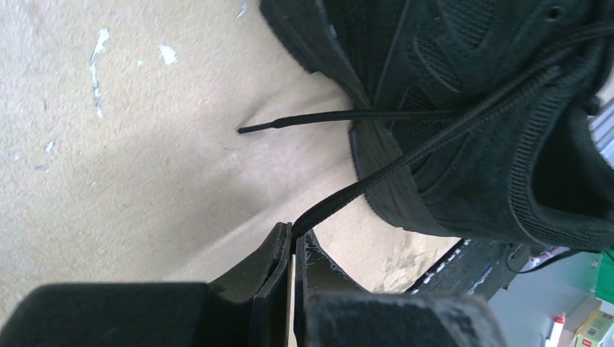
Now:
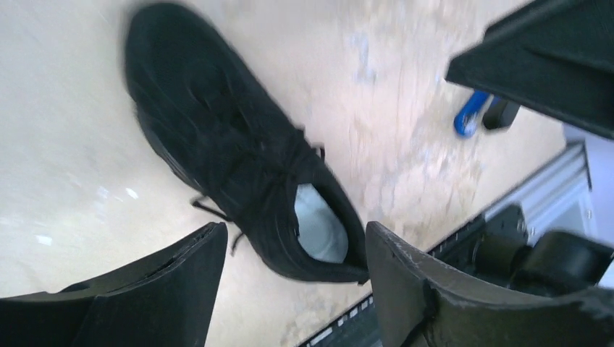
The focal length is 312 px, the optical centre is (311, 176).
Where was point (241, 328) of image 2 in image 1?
hidden
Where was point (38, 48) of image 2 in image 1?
out of view
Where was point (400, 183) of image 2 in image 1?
hidden
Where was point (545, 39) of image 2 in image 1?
moved
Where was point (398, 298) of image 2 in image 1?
on the gripper
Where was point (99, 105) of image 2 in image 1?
out of view
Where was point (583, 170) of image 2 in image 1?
out of view
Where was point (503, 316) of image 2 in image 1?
on the gripper
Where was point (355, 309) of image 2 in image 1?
[442, 262]
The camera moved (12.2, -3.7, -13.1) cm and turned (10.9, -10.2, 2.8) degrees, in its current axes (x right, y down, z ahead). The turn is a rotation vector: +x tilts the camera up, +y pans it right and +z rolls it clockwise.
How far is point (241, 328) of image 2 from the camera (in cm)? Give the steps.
In image 1: hidden, so can't triangulate
Estimated depth ≈ 32.0 cm
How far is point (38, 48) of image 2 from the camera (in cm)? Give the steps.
In image 1: out of view, so can't triangulate
Estimated depth ≈ 23.4 cm
